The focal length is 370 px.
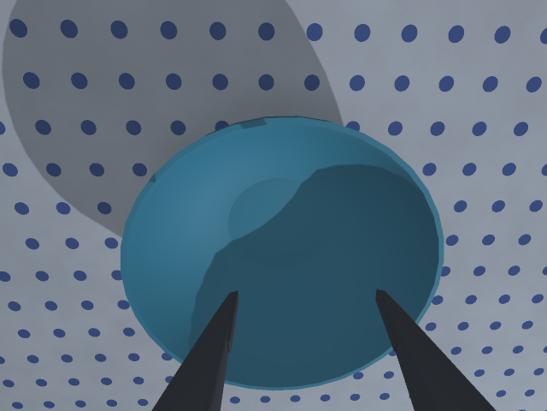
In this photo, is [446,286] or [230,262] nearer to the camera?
[230,262]

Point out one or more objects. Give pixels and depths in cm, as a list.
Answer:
- bowl (282, 248): 28.6 cm

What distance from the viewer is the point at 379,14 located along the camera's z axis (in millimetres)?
225

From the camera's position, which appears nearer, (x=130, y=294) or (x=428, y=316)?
(x=130, y=294)

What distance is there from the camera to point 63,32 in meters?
0.222

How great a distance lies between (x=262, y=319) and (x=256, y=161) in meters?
0.124

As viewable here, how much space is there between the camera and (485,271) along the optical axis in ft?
1.009

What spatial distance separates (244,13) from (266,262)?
0.175 meters

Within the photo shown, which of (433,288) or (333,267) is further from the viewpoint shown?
(333,267)

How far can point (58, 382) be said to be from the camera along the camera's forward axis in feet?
1.124

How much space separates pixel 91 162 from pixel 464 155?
0.864ft

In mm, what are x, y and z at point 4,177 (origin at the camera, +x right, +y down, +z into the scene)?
(-189, -19, 259)

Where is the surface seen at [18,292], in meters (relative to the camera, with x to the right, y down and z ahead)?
(-0.207, 0.070, 0.299)

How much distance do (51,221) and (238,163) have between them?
14.9 cm

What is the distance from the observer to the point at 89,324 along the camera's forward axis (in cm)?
31.5

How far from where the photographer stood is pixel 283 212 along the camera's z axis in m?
0.273

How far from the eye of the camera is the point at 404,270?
0.249m

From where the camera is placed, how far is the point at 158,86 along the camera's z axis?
0.778ft
